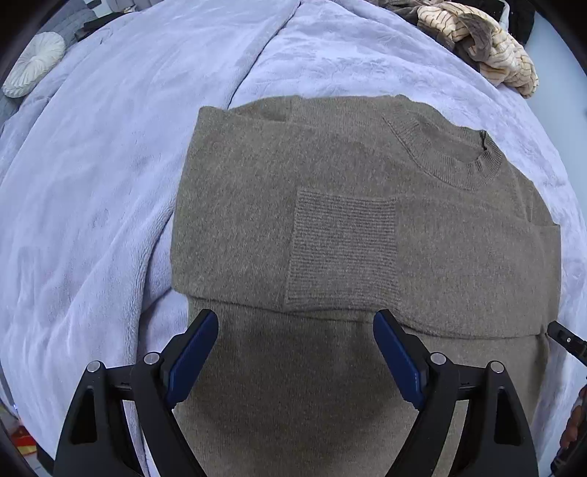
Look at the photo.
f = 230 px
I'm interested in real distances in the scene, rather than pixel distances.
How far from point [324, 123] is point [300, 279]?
0.131 m
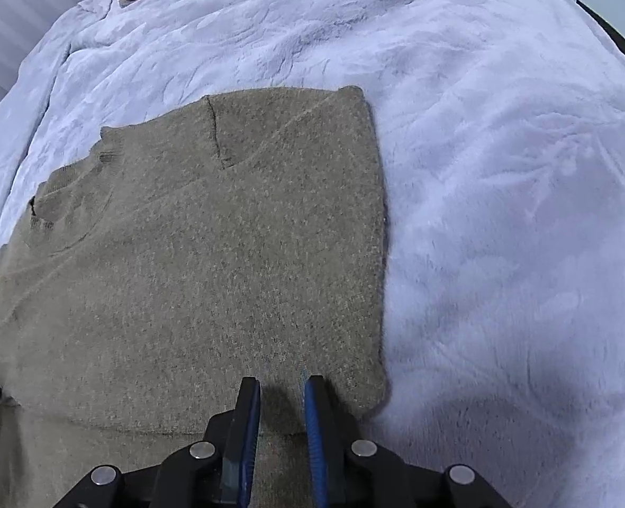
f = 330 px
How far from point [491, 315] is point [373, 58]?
0.151 m
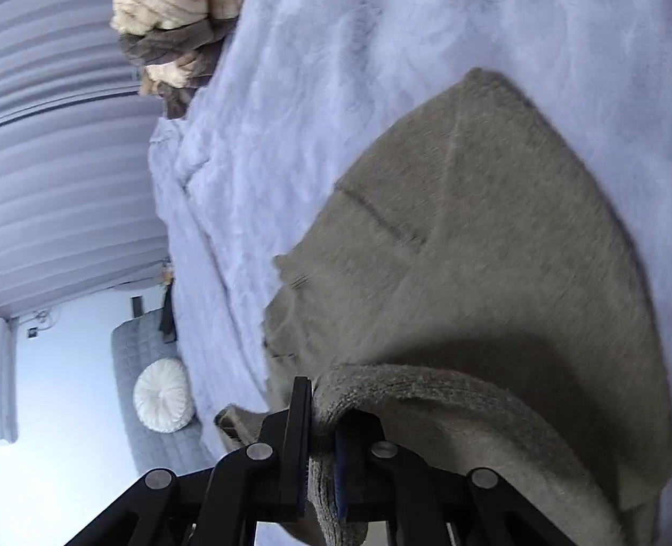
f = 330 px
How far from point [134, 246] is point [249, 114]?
1.982 m
